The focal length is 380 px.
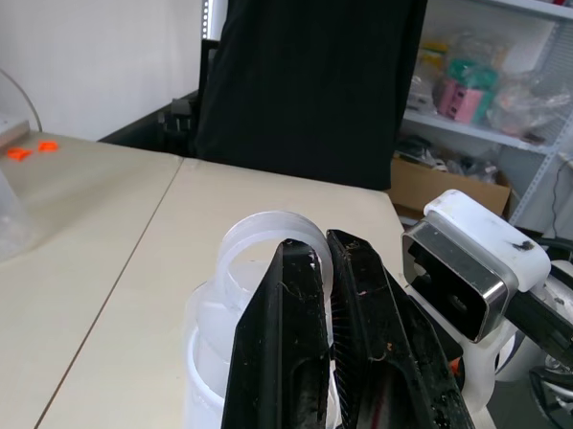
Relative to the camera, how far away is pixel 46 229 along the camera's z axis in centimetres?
44.5

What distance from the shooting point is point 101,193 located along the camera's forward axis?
21.10 inches

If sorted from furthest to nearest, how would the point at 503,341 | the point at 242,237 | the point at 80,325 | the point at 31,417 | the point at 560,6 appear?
the point at 560,6, the point at 80,325, the point at 31,417, the point at 503,341, the point at 242,237

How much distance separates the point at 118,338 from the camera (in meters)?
0.344

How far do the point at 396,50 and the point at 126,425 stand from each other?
0.646 metres

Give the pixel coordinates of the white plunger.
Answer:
(262, 268)

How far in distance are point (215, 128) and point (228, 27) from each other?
0.171 metres

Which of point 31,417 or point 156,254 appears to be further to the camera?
point 156,254

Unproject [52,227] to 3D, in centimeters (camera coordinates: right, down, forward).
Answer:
(-28.3, 1.6, 45.0)

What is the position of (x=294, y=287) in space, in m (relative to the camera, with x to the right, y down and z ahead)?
(0.001, 0.014, 0.070)

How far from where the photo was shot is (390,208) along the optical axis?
0.708 metres

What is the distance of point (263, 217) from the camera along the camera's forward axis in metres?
0.092

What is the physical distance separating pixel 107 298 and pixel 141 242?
0.095m

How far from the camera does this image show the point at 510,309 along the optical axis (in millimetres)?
132

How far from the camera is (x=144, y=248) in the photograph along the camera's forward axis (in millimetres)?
456

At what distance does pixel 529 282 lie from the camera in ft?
0.406

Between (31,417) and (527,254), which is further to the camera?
(31,417)

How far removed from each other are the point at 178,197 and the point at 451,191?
1.592 feet
